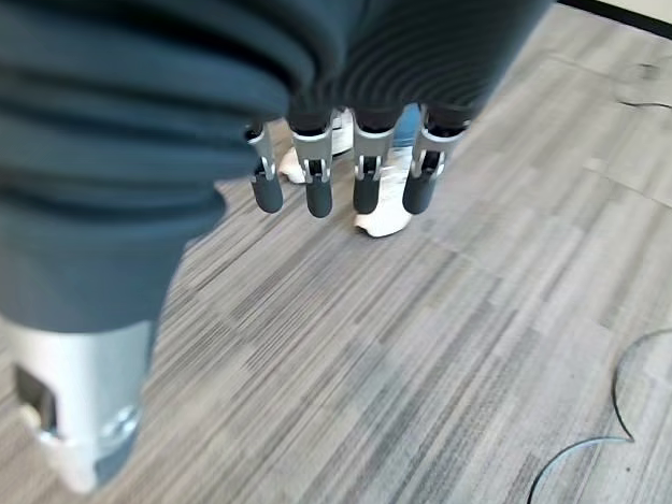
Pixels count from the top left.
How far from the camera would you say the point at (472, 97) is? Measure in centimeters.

About 12.6 centimeters from the camera.

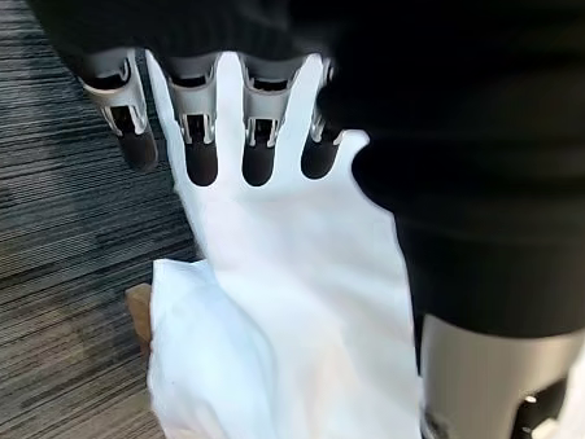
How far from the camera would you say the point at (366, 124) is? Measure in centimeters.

About 7.4 centimeters from the camera.

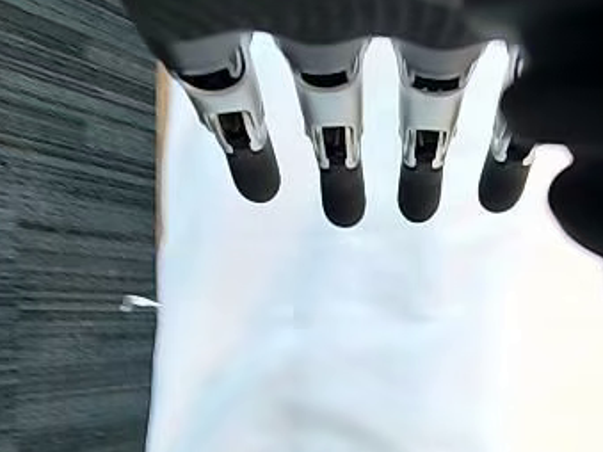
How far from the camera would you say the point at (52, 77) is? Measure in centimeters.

About 79.7 centimeters from the camera.

